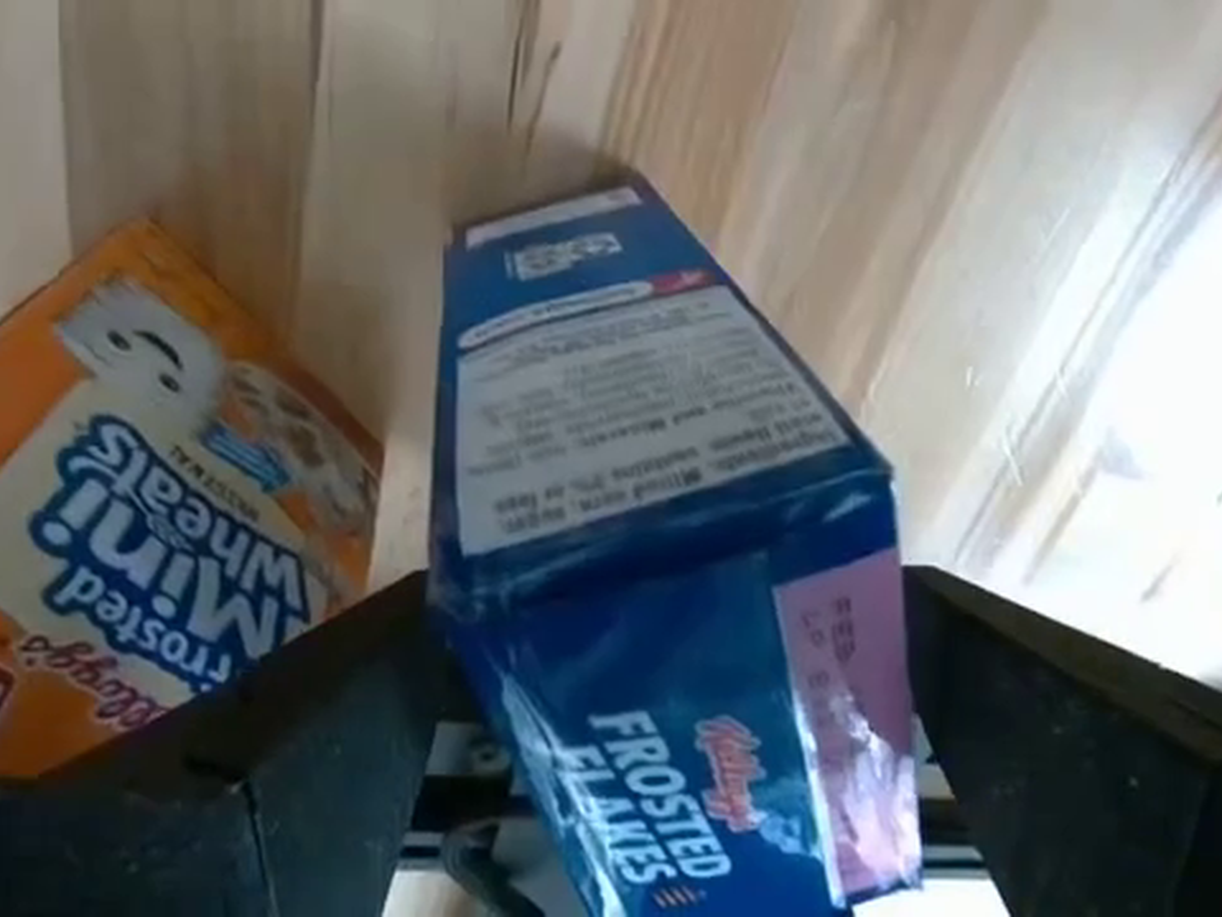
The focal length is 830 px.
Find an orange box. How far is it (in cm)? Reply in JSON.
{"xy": [82, 531], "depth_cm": 10.6}
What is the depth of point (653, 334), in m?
0.106
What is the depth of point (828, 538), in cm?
7.5
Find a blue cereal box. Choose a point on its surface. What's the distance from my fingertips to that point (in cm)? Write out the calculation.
Where the fingertips would meet: pixel (685, 600), depth ≈ 10.9 cm
Blue cereal box: pixel (665, 543), depth ≈ 7.3 cm
Ahead = object depth − fingertip depth = 7.3 − 10.9 = -3.6 cm
Right of the fingertips ≈ -0.5 cm
Down from the fingertips ≈ -1.1 cm
Total distance = √(ahead² + right² + down²) = √((-3.6)² + (-0.5)² + (-1.1)²) = 3.8 cm
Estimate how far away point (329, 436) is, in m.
0.176
